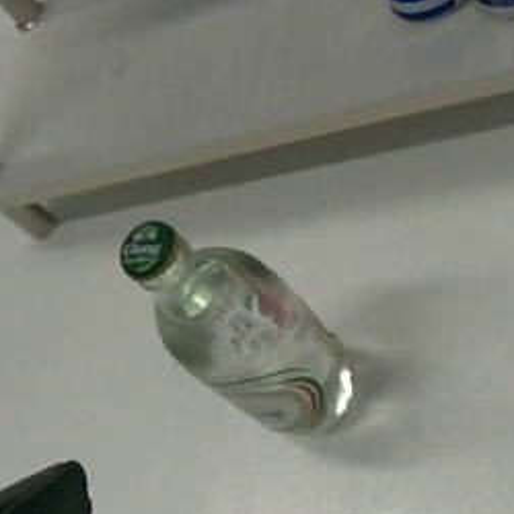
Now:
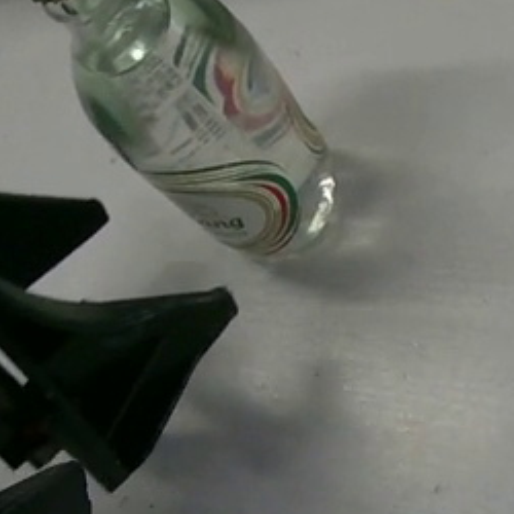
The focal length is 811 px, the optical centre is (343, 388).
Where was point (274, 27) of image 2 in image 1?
[299, 255]
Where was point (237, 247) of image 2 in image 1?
[279, 431]
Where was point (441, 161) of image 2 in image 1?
[435, 352]
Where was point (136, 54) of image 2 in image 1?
[201, 302]
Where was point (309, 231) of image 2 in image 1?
[334, 414]
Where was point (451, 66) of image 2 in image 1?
[438, 278]
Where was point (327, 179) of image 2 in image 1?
[345, 372]
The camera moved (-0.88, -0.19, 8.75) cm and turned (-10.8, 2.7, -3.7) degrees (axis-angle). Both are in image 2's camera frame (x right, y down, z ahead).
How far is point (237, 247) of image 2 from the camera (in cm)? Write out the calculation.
In image 1: (279, 431)
Lens distortion: small
Without the rotation = (279, 431) rotated by (10.8, -2.7, 3.7) degrees = (242, 272)
Parallax in y = 272 − 247 = 25 px
Pixels from centre = 272 − 388 = -116 px
Depth = (focal length × move down − pixels from centre × move ahead) / parallax = (811 × (-0.19) − (-116) × 8.75) / 25 = (-154.09 − (-1015)) / 25 = 860.91 / 25 = 34.4 cm
